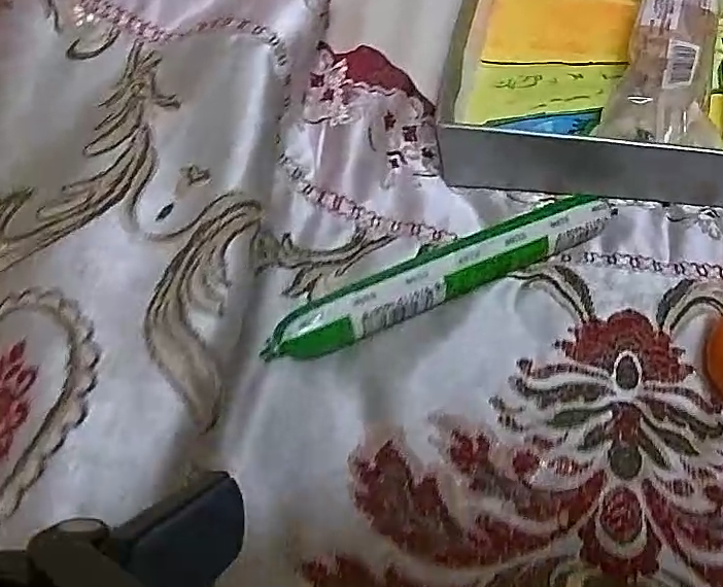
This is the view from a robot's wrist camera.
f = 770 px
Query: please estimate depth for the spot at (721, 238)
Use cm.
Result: 28 centimeters
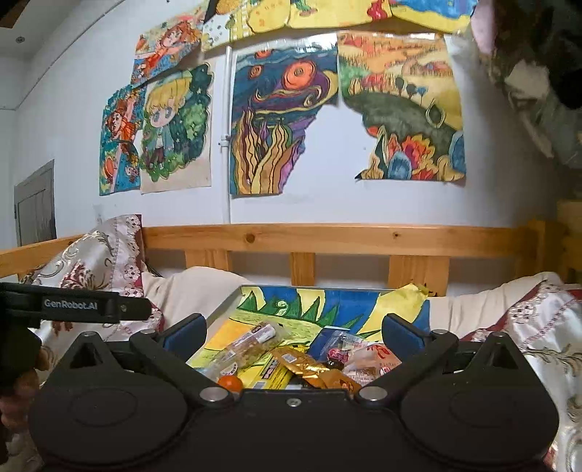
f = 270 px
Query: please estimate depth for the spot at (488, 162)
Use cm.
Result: 44 centimeters
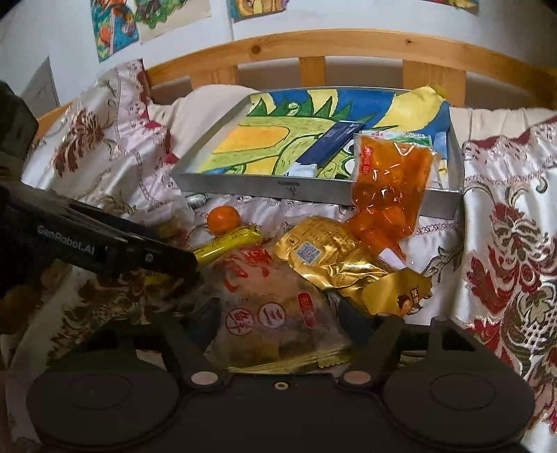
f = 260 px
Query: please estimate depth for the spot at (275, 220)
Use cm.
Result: 26 centimeters
